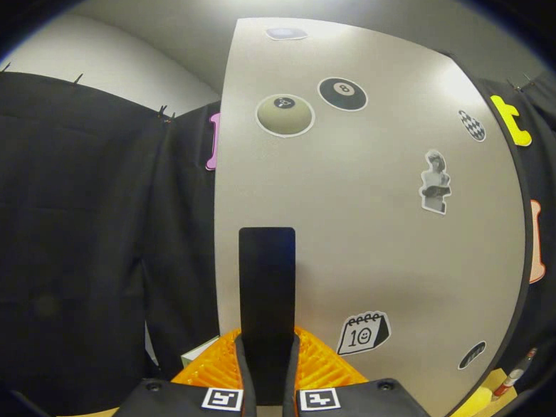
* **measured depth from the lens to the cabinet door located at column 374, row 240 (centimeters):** 18
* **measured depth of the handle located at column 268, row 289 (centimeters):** 13
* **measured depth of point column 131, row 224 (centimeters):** 84
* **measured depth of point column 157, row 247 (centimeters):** 87
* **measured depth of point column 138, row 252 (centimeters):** 84
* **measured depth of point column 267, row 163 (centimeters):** 18
